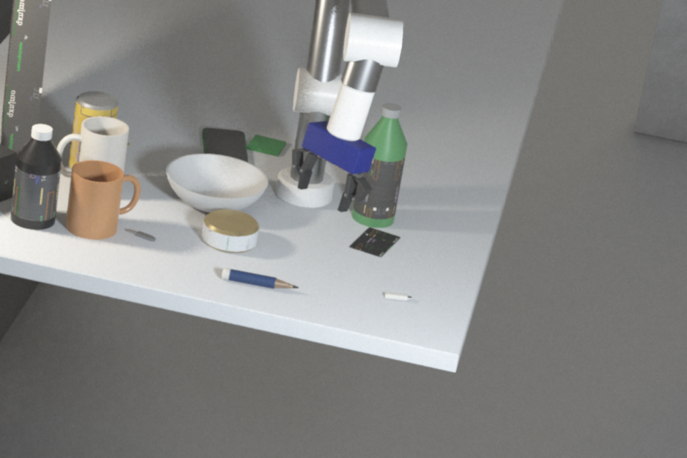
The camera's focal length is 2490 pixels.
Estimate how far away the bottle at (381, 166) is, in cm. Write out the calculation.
Physical span: about 20.2 cm
Endpoints: (371, 227), (392, 103)
Apparent span = sqrt((392 - 371)^2 + (227 - 103)^2) = 126 px
Distance = focal length * physical span / apparent span = 2490 * 20.2 / 126 = 399.2 cm
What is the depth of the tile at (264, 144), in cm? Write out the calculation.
Physical span: about 5.5 cm
Endpoints: (250, 141), (282, 149)
Apparent span = sqrt((282 - 250)^2 + (149 - 141)^2) = 33 px
Distance = focal length * physical span / apparent span = 2490 * 5.5 / 33 = 415.0 cm
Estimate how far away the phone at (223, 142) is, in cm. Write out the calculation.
Physical span: about 7.3 cm
Endpoints: (203, 138), (246, 147)
Apparent span = sqrt((246 - 203)^2 + (147 - 138)^2) = 44 px
Distance = focal length * physical span / apparent span = 2490 * 7.3 / 44 = 413.1 cm
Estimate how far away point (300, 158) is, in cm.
364.8
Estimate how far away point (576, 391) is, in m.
5.233
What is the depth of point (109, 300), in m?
5.288
